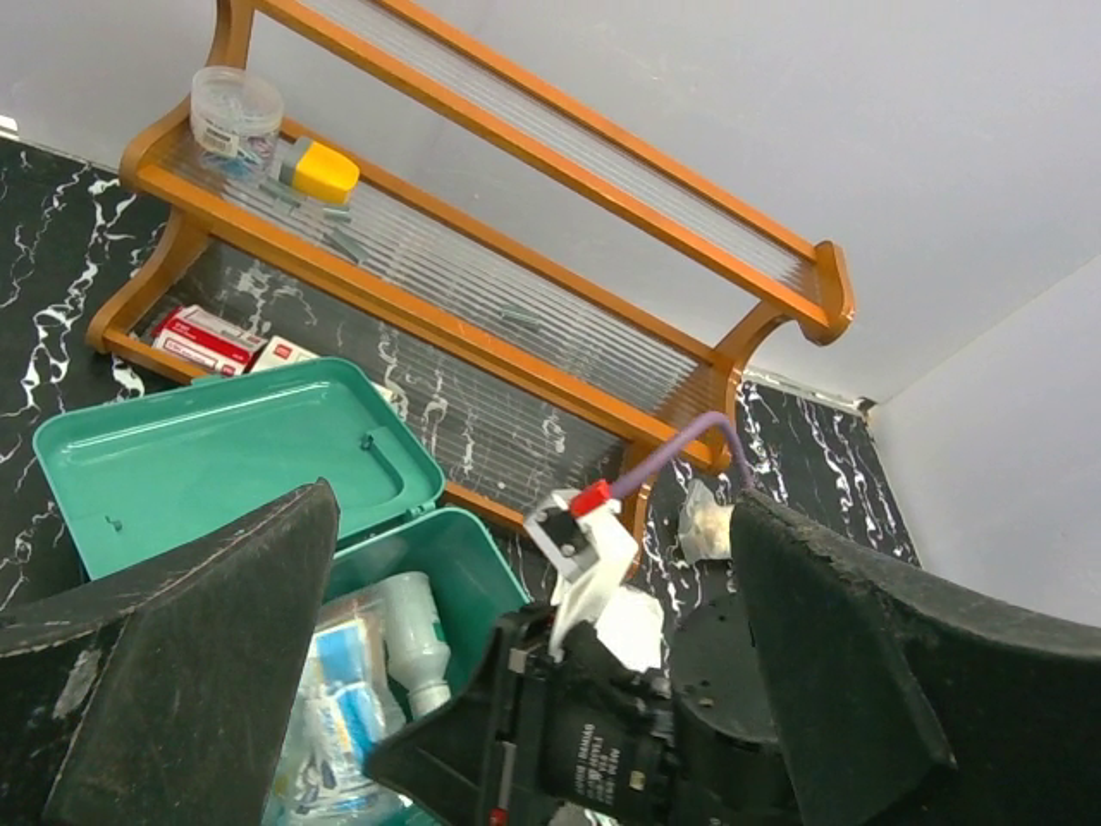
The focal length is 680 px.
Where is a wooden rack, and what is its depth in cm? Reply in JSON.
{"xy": [797, 279], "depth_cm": 51.4}
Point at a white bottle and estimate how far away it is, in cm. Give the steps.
Position in the image: (418, 653)
Edge pixels: (387, 649), (445, 639)
Size in pixels = √((445 - 387)² + (649 - 639)²) = 59 px
Physical size ≈ 4.0 cm
Depth = focal length × physical size / size in pixels = 680 × 4.0 / 59 = 46.1 cm
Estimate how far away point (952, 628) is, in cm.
7.4
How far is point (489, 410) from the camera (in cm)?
68.5
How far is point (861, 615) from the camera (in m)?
0.089
